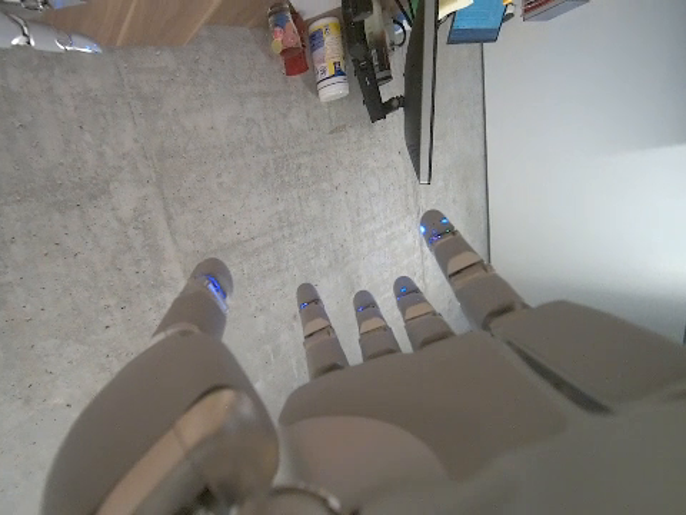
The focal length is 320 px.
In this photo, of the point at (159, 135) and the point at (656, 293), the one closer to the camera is the point at (159, 135).
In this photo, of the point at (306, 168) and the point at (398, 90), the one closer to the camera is the point at (306, 168).
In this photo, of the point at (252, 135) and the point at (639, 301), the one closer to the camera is the point at (252, 135).
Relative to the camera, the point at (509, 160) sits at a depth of 210 centimetres.
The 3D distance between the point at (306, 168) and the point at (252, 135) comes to 23 centimetres.
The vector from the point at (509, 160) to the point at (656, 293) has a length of 95 centimetres.
